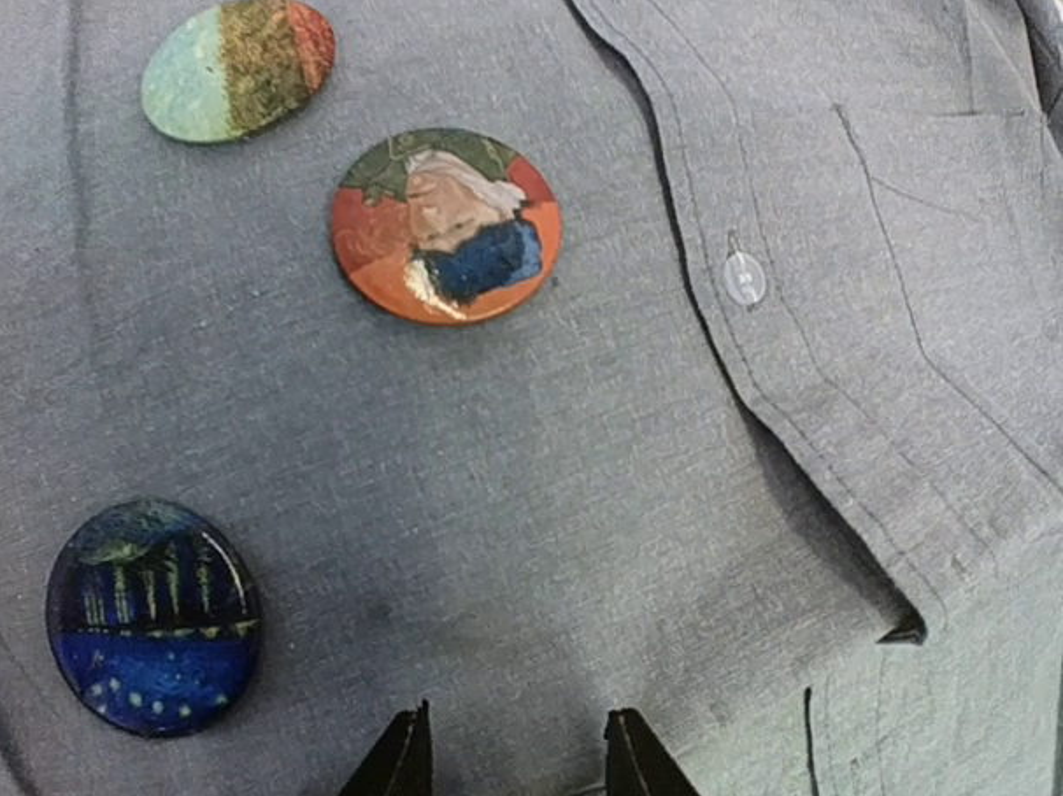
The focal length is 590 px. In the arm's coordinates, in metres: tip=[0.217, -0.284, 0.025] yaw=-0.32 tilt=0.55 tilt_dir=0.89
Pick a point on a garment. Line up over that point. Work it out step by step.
Garment: at (651, 495)
Spot straight below the gripper: (507, 714)
Error right in the image ~ 0.029 m
Error up in the image ~ 0.041 m
Image right, in the arm's axes = (cos(yaw), sin(yaw)) = (cos(-0.32), sin(-0.32)) = (0.949, -0.315)
Image up, in the arm's axes = (-sin(yaw), cos(yaw)) = (0.315, 0.949)
Move = error right * image right + error up * image up = 0.029 * (0.949, -0.315) + 0.041 * (0.315, 0.949) = (0.040, 0.030) m
New position = tip + move = (0.217, -0.284) + (0.040, 0.030) = (0.257, -0.254) m
Length of the move = sqrt(0.040**2 + 0.030**2) = 0.050 m
Lined up already (within 0.02 m)? 0.050 >= 0.02, so no
